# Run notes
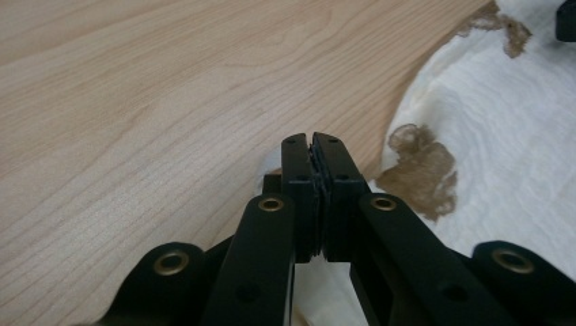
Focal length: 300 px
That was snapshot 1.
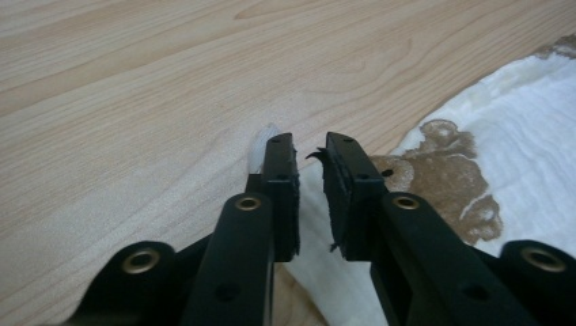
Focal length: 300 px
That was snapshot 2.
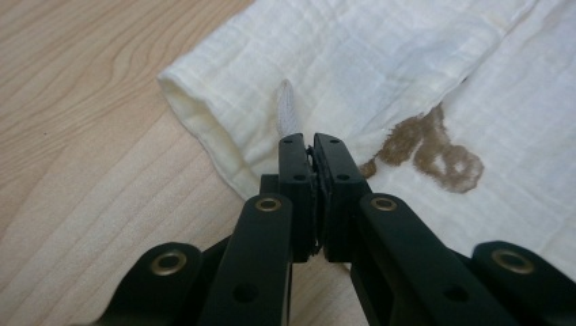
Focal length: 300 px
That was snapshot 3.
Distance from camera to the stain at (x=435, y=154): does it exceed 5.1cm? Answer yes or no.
yes

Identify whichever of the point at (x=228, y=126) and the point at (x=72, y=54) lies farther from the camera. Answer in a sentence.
Measured from the camera, the farther of the point at (x=228, y=126) and the point at (x=72, y=54) is the point at (x=72, y=54).

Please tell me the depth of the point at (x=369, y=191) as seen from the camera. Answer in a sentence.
The range from the camera to the point at (x=369, y=191) is 8.4cm.

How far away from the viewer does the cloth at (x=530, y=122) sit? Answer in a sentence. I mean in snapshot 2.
The depth of the cloth at (x=530, y=122) is 15.7cm.

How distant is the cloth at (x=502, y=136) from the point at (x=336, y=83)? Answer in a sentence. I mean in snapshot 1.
The point at (x=336, y=83) and the cloth at (x=502, y=136) are 10.0cm apart.

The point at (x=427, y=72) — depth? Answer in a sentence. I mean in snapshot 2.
The depth of the point at (x=427, y=72) is 16.5cm.

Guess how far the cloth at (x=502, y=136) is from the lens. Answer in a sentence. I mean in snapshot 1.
From where the picture was taken, the cloth at (x=502, y=136) is about 16.7cm away.

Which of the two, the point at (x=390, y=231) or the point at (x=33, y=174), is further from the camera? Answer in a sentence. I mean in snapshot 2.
Ranking the point at (x=390, y=231) and the point at (x=33, y=174) by depth, the farther comes out as the point at (x=33, y=174).

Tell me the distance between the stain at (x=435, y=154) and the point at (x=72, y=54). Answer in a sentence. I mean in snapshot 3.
Going straight from the stain at (x=435, y=154) to the point at (x=72, y=54) covers 17.4cm.

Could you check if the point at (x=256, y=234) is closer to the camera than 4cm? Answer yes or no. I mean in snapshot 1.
no

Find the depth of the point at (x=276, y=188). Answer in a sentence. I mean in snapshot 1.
From the lens, the point at (x=276, y=188) is about 9.2cm away.

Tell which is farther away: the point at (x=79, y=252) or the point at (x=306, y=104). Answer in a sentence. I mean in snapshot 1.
Between the point at (x=306, y=104) and the point at (x=79, y=252), the one that lies farther from the camera is the point at (x=306, y=104).

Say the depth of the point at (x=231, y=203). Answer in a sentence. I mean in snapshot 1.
The point at (x=231, y=203) is at a depth of 13.1cm.

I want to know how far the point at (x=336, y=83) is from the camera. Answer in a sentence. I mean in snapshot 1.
Along the camera's viewing axis, the point at (x=336, y=83) is 16.3cm out.

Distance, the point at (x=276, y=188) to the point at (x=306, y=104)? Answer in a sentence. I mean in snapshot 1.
The point at (x=276, y=188) and the point at (x=306, y=104) are 7.6cm apart.

